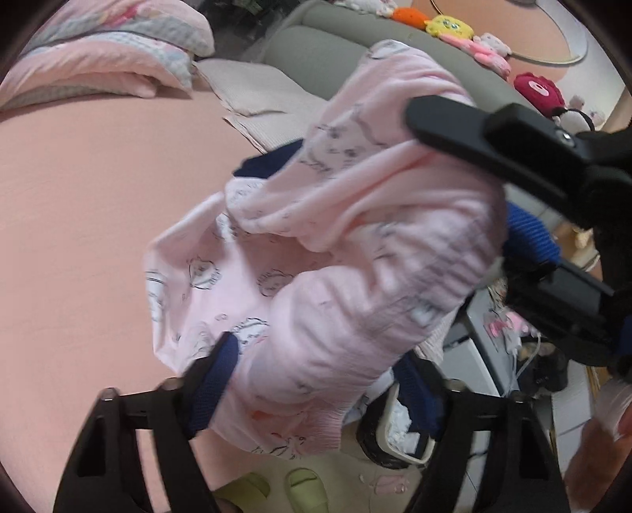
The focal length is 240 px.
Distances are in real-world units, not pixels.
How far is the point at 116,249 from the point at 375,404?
0.609m

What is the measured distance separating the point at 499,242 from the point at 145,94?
75.2cm

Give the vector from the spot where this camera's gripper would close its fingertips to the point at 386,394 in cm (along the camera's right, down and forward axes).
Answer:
(18.7, 27.9, 39.5)

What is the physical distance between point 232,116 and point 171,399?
665mm

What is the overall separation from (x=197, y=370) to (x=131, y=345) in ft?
0.513

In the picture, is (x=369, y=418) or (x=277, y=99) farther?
(x=277, y=99)

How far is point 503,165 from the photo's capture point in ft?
0.103

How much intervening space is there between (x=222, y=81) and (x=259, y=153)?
479mm

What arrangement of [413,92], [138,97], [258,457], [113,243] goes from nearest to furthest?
1. [413,92]
2. [258,457]
3. [113,243]
4. [138,97]

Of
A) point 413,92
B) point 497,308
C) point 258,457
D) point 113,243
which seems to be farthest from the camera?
point 497,308

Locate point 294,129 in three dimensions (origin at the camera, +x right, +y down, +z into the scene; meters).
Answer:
(-0.041, -0.343, 0.525)

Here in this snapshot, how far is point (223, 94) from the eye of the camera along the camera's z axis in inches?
22.90

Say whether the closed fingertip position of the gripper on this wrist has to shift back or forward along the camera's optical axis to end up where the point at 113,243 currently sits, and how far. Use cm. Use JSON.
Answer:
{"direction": "forward", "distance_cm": 8.1}

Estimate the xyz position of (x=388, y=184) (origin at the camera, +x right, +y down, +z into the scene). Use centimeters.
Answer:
(2.2, -2.4, 6.3)

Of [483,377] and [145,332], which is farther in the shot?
[483,377]

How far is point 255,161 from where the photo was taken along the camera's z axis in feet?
1.302

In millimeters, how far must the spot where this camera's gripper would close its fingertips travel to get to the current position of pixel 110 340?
191

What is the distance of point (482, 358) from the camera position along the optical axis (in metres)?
0.438

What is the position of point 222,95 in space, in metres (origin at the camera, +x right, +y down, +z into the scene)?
(-0.281, -0.546, 0.581)

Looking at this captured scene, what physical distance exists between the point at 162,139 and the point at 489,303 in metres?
0.883

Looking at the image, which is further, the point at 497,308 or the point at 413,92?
the point at 497,308

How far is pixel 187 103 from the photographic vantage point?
0.477 metres

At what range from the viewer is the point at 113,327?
16.8 cm

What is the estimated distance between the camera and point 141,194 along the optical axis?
266mm

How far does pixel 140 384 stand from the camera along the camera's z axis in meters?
0.155

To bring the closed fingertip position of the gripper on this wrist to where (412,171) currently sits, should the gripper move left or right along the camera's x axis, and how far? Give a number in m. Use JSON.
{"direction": "right", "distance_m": 0.026}

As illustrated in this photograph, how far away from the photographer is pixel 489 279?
0.566m
